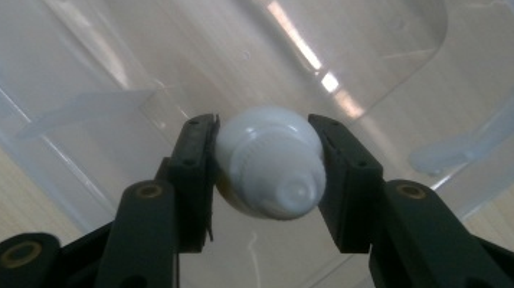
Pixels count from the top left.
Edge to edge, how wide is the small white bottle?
Approximately 26 millimetres.
